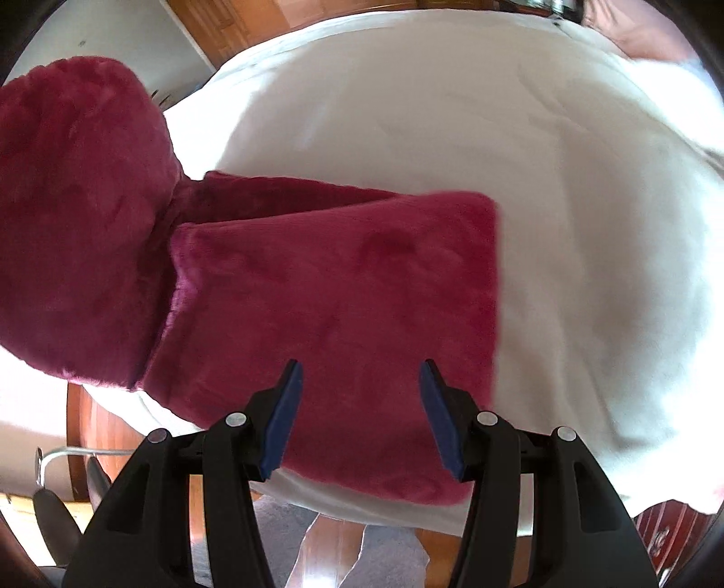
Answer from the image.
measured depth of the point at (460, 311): 0.162 m
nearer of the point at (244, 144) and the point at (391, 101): the point at (391, 101)
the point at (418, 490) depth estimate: 0.135 m
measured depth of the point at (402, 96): 0.262 m
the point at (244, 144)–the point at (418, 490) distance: 0.423 m
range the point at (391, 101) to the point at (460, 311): 0.259 m
